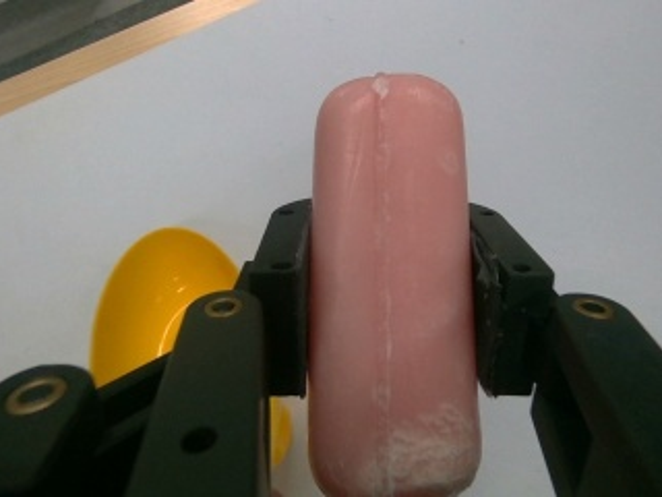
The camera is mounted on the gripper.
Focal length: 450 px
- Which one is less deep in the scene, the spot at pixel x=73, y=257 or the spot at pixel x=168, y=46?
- The spot at pixel x=73, y=257
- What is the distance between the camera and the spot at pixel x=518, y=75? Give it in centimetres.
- 30.2 centimetres
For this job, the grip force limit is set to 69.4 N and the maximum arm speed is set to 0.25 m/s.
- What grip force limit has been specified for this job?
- 69.4 N
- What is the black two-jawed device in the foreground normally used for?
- Grasping and holding objects.
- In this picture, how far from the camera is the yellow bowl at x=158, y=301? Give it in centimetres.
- 21.7 centimetres
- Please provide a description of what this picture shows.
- A black two-fingered gripper holds a smooth, pink, rounded cylindrical object above a pale surface, with a glossy yellow bowl-like object partly hidden behind the gripper's left side.
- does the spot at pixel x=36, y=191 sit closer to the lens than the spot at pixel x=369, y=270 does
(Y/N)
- N
